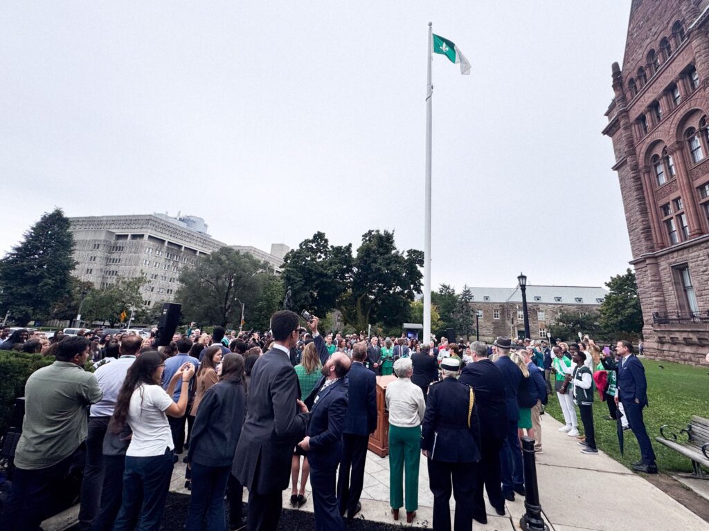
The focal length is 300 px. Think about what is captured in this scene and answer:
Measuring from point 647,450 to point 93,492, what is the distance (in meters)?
8.70

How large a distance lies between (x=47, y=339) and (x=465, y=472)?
9939mm

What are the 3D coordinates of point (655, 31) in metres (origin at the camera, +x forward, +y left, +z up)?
(24.78, -25.13, 19.58)

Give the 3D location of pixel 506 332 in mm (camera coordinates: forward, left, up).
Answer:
(74562, -38200, -16968)

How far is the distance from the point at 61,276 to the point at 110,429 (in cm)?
5824

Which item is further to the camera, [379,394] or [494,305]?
[494,305]

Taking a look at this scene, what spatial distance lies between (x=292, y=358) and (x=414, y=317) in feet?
205

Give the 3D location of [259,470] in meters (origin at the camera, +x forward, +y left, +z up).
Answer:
(2.65, 0.84, -1.83)

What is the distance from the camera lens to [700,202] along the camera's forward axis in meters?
21.8

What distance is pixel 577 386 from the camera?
668 centimetres

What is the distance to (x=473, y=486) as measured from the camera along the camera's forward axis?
348 cm

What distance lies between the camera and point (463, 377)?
4352 millimetres

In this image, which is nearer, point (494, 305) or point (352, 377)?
point (352, 377)

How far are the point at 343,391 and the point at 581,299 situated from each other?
9362 centimetres

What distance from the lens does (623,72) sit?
28.0 m

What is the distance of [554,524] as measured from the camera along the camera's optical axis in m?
3.91

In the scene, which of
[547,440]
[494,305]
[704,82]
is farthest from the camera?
[494,305]

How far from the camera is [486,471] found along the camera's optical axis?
4199 mm

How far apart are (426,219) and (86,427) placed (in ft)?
35.4

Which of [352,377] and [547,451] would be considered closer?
[352,377]

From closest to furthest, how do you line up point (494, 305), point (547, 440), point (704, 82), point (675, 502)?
point (675, 502) → point (547, 440) → point (704, 82) → point (494, 305)

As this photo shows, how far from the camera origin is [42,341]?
6855mm

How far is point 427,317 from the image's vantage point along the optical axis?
11.1 m
